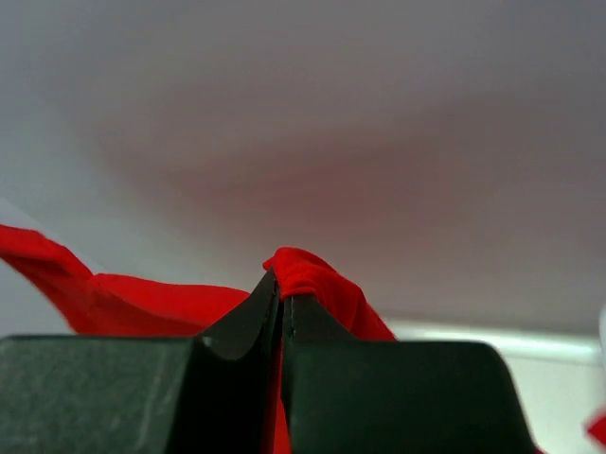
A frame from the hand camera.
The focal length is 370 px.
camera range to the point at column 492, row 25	9 inches
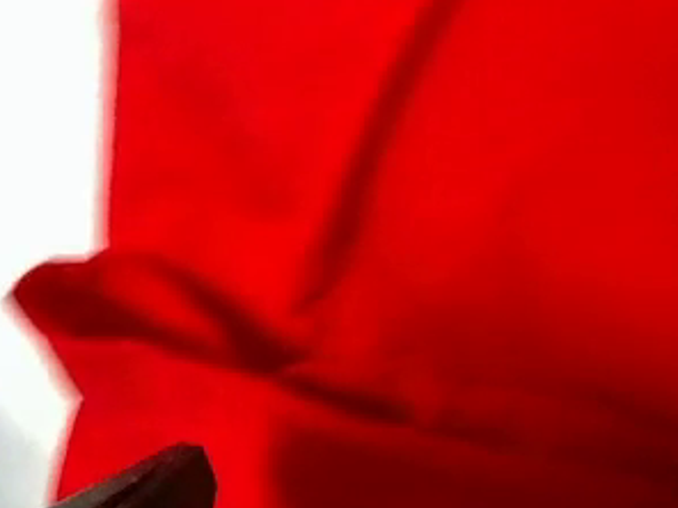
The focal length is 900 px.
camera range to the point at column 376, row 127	7 inches
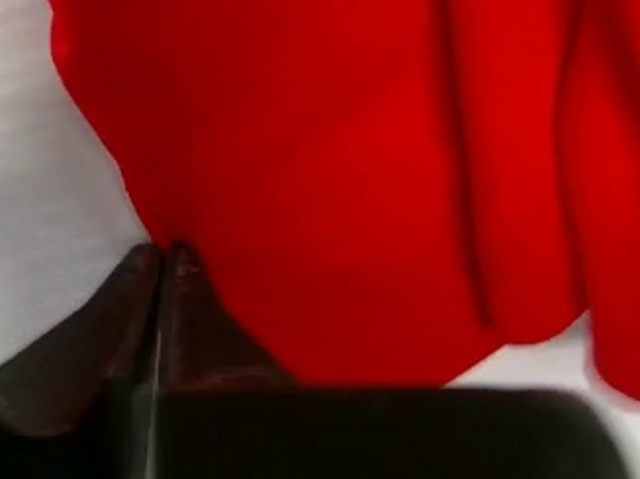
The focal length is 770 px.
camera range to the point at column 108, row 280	5 inches
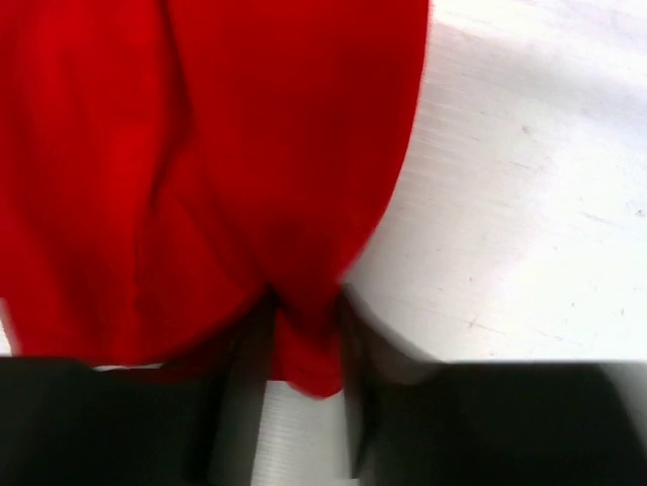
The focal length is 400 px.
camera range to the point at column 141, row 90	4 inches
